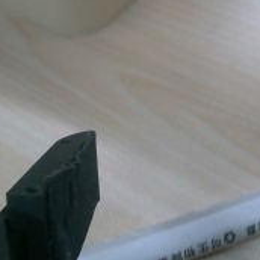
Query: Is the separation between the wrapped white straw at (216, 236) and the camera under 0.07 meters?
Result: No
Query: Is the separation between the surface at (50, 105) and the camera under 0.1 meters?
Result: No
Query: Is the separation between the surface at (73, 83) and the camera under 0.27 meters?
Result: Yes
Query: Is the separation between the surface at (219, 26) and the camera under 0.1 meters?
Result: No
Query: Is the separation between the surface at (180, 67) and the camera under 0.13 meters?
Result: No
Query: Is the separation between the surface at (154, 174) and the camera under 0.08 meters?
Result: No
